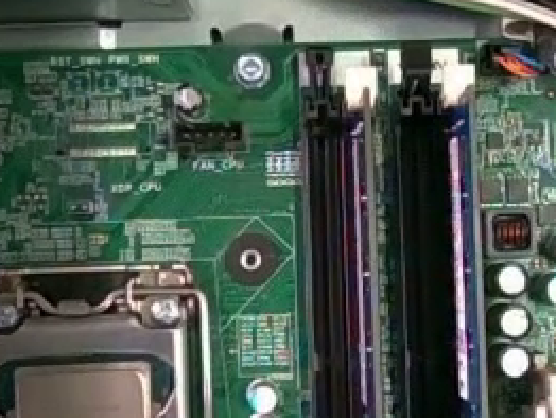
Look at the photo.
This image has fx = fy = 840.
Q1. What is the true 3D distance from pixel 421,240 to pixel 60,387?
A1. roughly 3.4 inches

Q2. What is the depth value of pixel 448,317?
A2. 7.1 inches.

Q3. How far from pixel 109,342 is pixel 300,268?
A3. Estimated: 1.8 inches.

